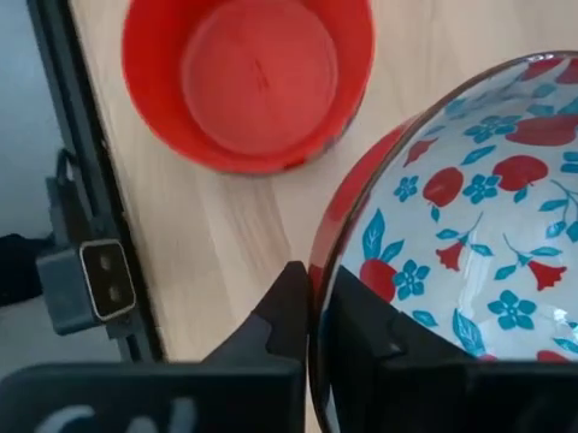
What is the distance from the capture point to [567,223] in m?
0.142

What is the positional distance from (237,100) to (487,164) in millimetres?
148

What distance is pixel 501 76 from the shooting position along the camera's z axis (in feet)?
0.318

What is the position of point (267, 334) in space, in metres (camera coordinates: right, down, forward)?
(-0.003, 0.019, 0.063)

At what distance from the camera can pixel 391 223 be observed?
0.129 metres

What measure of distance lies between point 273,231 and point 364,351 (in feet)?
0.655

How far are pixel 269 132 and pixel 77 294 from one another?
0.454 ft

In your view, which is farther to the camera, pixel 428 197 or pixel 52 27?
pixel 52 27

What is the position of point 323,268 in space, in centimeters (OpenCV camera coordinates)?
(0.8, 1.2, 8.9)

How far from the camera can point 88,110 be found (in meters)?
0.262

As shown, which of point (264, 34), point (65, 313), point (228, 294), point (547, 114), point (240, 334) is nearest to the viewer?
point (240, 334)

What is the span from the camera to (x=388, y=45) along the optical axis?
264 mm

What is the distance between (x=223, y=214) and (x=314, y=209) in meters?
0.061

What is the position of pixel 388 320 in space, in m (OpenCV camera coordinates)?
(0.017, 0.018, 0.069)

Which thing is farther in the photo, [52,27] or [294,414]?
[52,27]

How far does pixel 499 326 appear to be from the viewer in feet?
0.479

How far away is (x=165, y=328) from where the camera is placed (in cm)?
25.9

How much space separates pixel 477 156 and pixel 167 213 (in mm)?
196

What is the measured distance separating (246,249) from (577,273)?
179mm

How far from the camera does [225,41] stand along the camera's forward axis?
23.0 centimetres

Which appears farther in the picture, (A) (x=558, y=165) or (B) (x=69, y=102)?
(B) (x=69, y=102)

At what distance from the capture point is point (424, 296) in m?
0.141

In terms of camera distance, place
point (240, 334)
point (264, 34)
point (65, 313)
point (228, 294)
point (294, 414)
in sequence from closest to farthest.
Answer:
point (294, 414) < point (240, 334) < point (65, 313) < point (264, 34) < point (228, 294)
